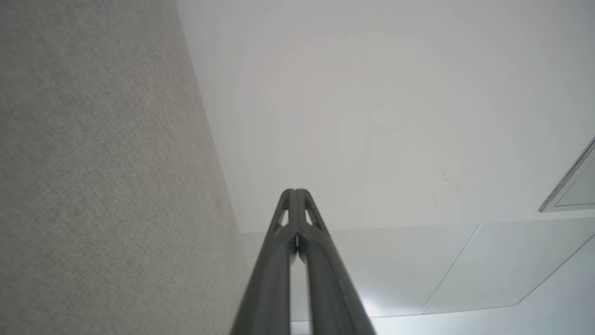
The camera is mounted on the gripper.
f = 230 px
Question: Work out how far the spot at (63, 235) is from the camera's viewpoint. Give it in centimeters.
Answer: 13.4 cm.

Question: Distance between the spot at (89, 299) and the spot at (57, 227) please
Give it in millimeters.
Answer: 58 mm.

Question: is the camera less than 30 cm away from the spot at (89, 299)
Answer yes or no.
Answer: Yes.

